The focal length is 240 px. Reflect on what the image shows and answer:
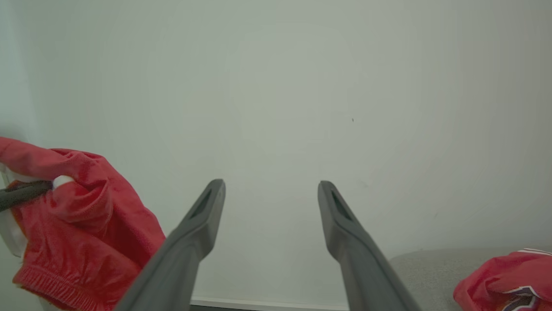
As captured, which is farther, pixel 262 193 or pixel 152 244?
pixel 262 193

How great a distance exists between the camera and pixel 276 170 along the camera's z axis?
61.6 centimetres

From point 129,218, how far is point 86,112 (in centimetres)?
69.0

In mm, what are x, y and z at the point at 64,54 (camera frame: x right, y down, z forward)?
(-640, -306, 700)

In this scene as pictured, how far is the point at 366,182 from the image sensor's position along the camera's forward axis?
1.873 ft

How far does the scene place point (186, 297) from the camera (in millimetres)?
67

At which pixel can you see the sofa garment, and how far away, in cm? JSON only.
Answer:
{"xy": [523, 284], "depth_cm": 22.0}

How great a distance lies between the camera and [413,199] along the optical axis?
0.553 meters

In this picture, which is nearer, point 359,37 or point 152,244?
point 152,244

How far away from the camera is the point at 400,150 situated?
21.34 inches

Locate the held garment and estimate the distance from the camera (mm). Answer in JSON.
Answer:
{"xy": [71, 225], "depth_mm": 191}

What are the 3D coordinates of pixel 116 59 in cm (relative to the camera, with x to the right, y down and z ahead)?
(-44.9, -26.8, 66.4)

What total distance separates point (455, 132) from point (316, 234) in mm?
401

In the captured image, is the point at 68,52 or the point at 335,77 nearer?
the point at 335,77

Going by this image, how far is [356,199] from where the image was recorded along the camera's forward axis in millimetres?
583

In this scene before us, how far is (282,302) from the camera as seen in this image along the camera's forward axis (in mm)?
686

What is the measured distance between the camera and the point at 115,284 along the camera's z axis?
8.38 inches

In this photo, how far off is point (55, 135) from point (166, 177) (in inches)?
17.24

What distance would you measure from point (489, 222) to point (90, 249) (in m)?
0.741
